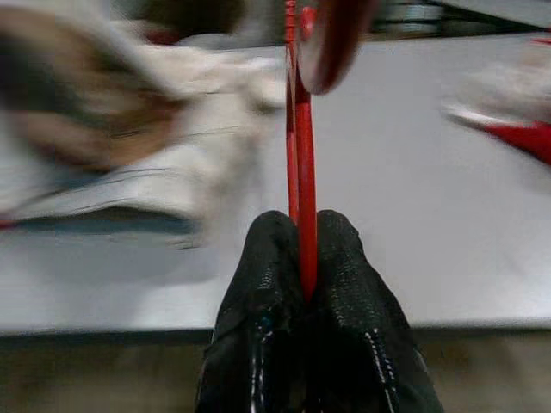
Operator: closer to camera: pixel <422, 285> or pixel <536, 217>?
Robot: Pixel <422, 285>
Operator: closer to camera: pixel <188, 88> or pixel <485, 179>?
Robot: Pixel <485, 179>
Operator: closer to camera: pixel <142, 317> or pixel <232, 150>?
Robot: Pixel <142, 317>
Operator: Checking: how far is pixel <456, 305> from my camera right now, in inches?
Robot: Approx. 8.1 inches
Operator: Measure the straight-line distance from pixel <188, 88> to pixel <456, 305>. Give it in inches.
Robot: Approx. 12.5 inches
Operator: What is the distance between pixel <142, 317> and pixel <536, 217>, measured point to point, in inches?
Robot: Approx. 11.2 inches
